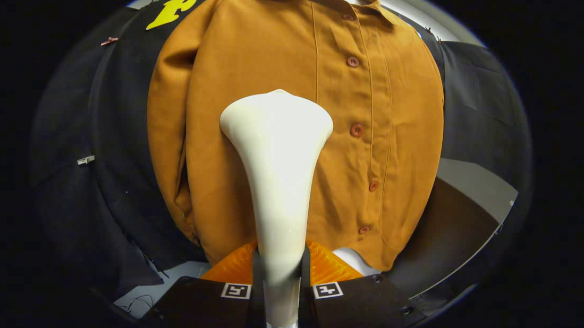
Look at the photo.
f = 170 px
Looking at this photo, what's the depth of the brown-orange button-up jacket at pixel [374, 103]?
=> Roughly 6.8 in.
is the white garment steamer at pixel [279, 150] closer than 8 in to the camera
=> Yes.
Okay, pixel [278, 183] versus pixel [217, 88]: which one's closer to the camera?
=> Should be pixel [278, 183].
If you measured from the camera, how much farther would pixel [333, 152] be than pixel [198, 84]?
=> 1.8 in behind.
What's the depth of pixel [406, 78] in this frame?
=> Its depth is about 6.6 in.
